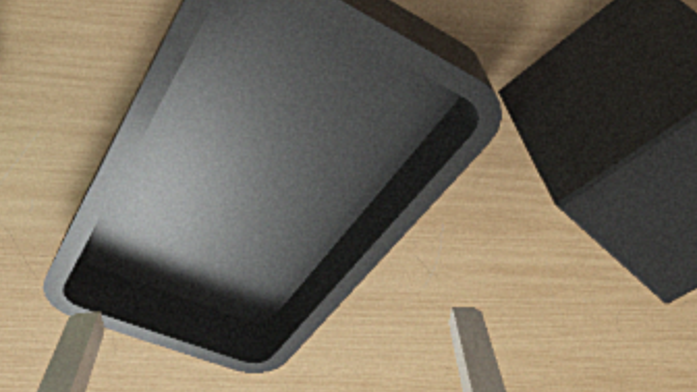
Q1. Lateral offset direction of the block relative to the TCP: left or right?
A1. Right, judging by the image.

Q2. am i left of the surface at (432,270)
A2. Yes.

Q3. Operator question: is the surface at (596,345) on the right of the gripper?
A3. Yes.

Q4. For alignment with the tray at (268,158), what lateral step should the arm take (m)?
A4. Maybe 0.005 m to the left.

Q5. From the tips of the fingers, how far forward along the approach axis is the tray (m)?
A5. Around 0.052 m to go.

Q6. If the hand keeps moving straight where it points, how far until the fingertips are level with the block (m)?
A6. Still 0.009 m.

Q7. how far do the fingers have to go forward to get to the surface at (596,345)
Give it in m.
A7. 0.056 m more.

